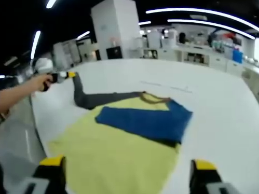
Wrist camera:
the dark grey sleeve at (95, 98) range from camera ... 52.2 cm.
the blue sleeve at (145, 122) camera range ... 32.6 cm.
3D distance between the dark grey sleeve at (95, 98) and the garment at (122, 156) ... 34.9 cm.
the surface at (131, 18) ↔ the blue sleeve at (145, 122) distance ... 350.6 cm.
measured depth of the garment at (122, 156) ... 23.8 cm.
deeper object, the surface at (211, 146) vs the surface at (133, 105) ... The surface at (133, 105).
depth excess of the surface at (169, 25) over the surface at (70, 162) ... 498.0 cm.
closer to viewer the surface at (43, 162) vs the surface at (100, 18) ... The surface at (43, 162).
